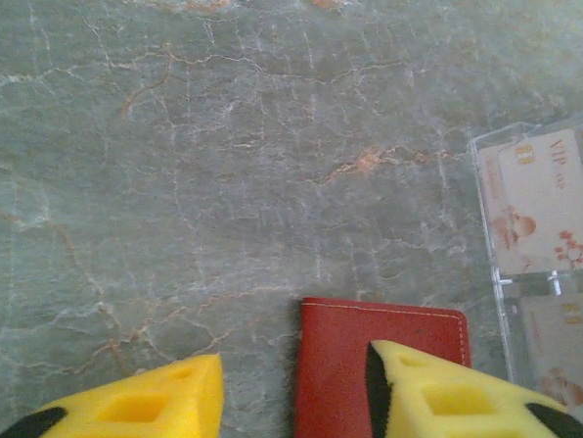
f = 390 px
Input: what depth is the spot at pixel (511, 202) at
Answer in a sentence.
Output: Its depth is about 249 mm.
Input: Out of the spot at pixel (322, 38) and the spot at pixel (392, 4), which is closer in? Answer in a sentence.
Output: The spot at pixel (322, 38) is closer to the camera.
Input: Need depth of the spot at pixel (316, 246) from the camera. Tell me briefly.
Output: About 187 mm.
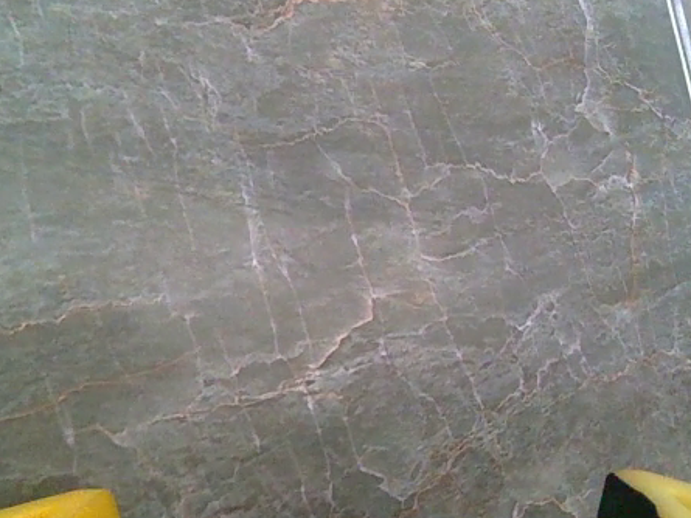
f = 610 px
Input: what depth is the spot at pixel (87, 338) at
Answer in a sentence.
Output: Its depth is about 101 mm.
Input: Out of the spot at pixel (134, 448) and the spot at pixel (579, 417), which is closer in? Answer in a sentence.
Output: The spot at pixel (134, 448) is closer to the camera.
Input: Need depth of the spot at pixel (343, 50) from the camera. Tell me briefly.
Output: About 130 mm.
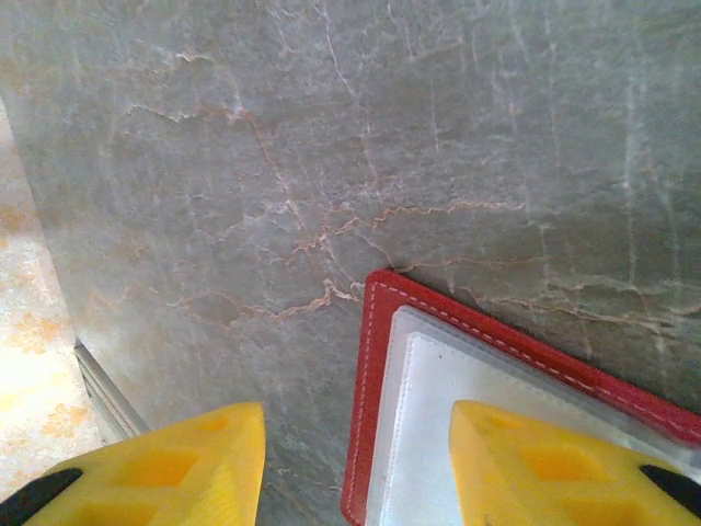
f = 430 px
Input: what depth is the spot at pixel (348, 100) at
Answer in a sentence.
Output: Its depth is about 107 mm.
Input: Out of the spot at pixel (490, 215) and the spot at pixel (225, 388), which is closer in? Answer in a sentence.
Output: The spot at pixel (490, 215) is closer to the camera.
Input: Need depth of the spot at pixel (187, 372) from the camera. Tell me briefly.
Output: About 259 mm.
